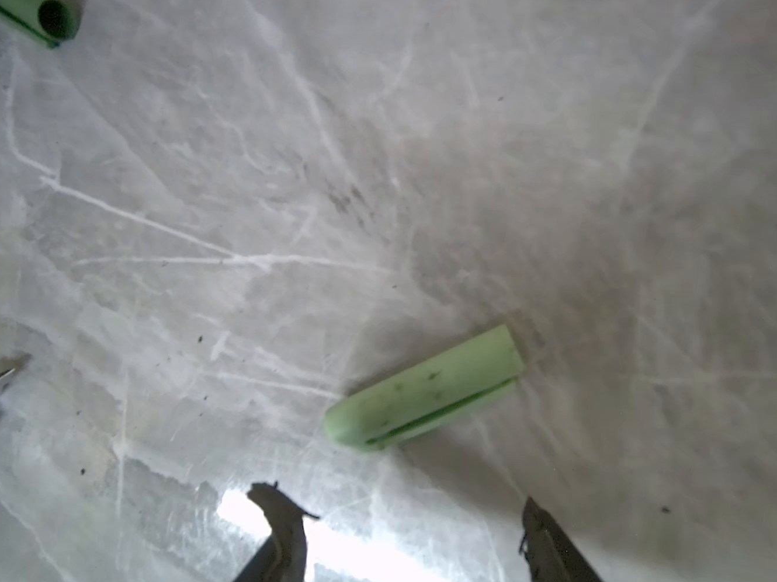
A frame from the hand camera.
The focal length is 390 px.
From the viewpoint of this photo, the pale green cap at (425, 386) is 12 centimeters away.
